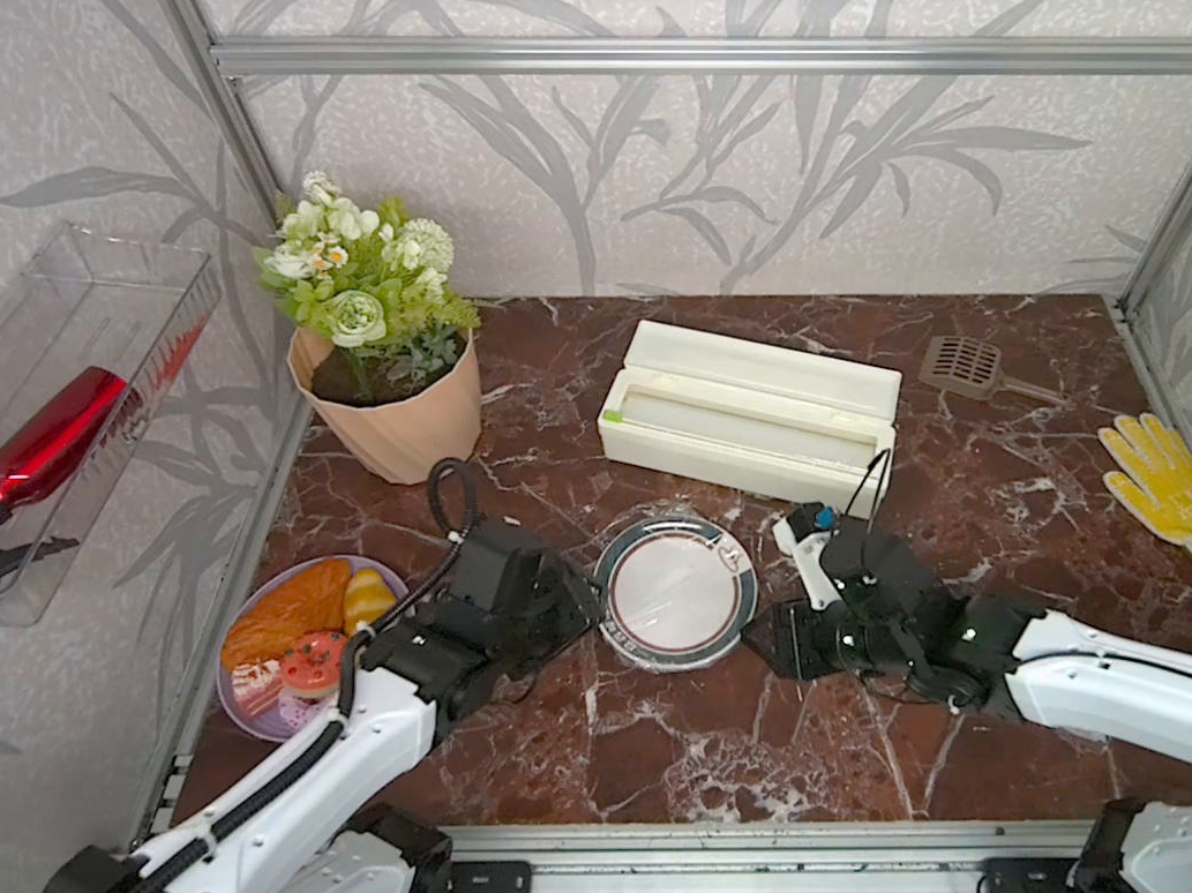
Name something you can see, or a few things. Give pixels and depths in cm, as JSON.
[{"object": "brown slotted spatula", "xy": [966, 365], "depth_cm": 112.7}, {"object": "yellow rubber glove", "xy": [1159, 490], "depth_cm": 101.7}, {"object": "artificial flowers in beige pot", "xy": [382, 349], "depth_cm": 92.8}]
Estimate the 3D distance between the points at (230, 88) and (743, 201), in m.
0.631
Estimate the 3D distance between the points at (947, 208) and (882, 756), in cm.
70.6
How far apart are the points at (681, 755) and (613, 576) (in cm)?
20.2
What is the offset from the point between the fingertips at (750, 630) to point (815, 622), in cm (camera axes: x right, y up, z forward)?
5.0, 3.3, -8.5
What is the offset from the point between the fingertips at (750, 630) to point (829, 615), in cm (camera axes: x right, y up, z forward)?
6.0, 4.1, -9.3
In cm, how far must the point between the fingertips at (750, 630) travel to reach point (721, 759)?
13.6
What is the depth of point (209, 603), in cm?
99.3
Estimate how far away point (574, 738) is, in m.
0.849
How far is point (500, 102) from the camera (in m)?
1.031
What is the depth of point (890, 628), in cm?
63.3
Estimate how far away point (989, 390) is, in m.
1.123
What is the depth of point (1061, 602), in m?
0.941
